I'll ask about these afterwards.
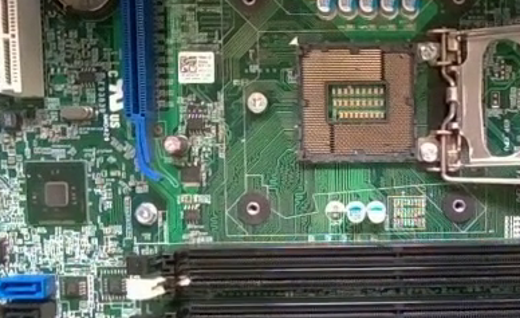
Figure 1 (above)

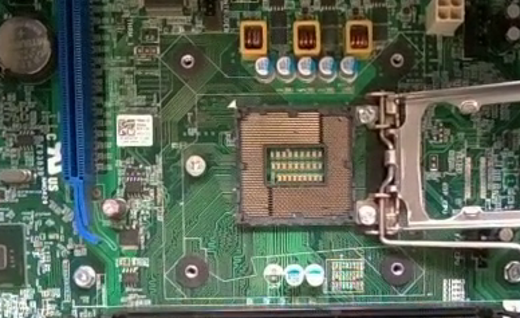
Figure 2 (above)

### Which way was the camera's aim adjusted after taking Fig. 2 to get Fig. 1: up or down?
down

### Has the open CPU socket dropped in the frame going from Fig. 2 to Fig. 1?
no

